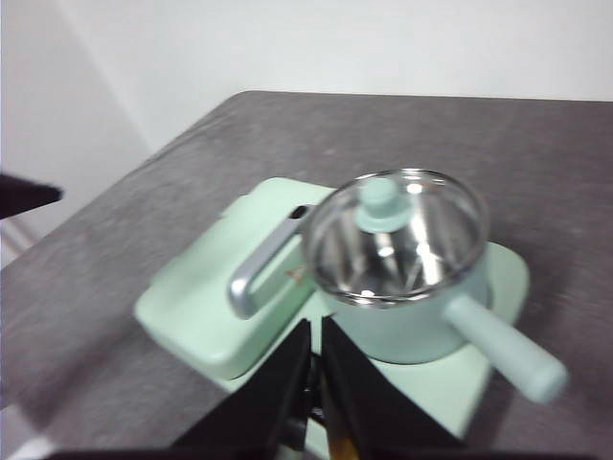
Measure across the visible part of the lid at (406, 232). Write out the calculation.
Real size ≈ 15.2 cm
Edges: (306, 260), (486, 211)
Apparent size = sqrt((486 - 306)^2 + (260 - 211)^2) = 187 px
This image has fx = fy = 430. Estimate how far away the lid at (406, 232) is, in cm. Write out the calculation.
Distance = focal length * real size / apparent size = 430 * 15.2 / 187 = 35.0 cm
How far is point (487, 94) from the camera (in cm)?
74.6
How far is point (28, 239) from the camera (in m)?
1.409
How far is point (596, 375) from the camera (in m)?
0.370
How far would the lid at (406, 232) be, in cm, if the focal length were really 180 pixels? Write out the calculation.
Distance = focal length * real size / apparent size = 180 * 15.2 / 187 = 14.6 cm
